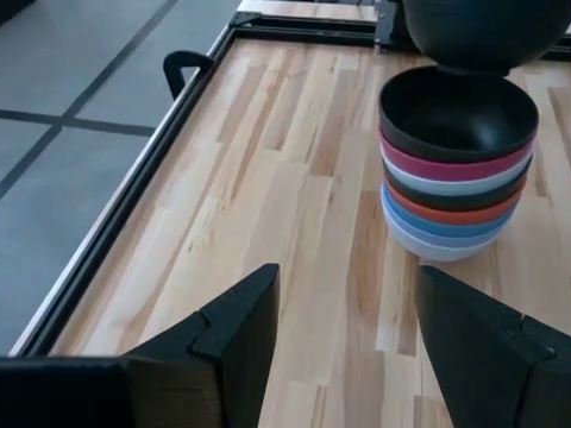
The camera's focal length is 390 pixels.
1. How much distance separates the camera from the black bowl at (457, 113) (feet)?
1.3 feet
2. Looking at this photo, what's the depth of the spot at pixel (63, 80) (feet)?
8.2 feet
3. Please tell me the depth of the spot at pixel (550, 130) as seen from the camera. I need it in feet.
2.0 feet
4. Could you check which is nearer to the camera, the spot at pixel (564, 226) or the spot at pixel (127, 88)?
The spot at pixel (564, 226)
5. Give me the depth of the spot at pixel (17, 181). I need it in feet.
6.4 feet
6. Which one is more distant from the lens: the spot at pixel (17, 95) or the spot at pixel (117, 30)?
The spot at pixel (117, 30)
